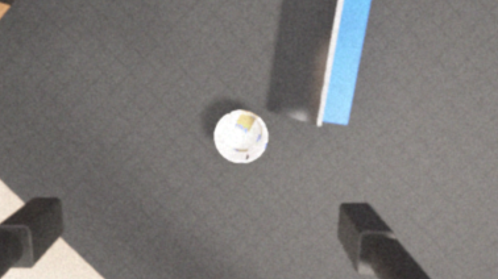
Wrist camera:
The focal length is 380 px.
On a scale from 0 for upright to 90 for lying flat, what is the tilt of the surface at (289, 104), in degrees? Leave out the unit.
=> 34
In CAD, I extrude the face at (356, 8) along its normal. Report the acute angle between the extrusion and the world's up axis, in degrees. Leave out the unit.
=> 0
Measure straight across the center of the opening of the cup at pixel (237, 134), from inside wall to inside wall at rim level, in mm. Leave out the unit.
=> 45
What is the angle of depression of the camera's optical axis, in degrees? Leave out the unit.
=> 79
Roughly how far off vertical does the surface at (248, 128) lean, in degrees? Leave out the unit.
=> 90
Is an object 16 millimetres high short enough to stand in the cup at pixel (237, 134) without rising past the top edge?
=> Yes
